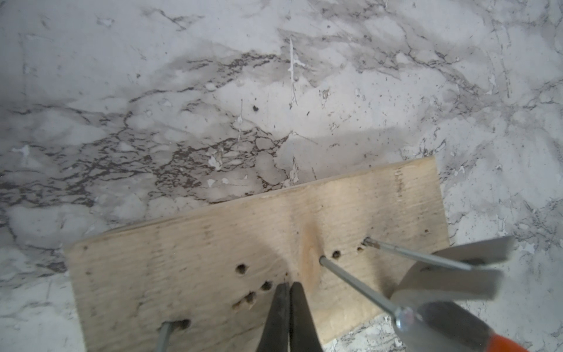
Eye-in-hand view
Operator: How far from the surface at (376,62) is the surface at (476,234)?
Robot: Somewhere around 19.7 cm.
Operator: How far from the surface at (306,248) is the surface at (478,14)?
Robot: Somewhere around 30.8 cm.
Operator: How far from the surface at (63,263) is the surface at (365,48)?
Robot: Somewhere around 24.1 cm.
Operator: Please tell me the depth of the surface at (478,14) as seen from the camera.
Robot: The depth is 21.6 cm.
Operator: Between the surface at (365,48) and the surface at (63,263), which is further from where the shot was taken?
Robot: My answer is the surface at (365,48).
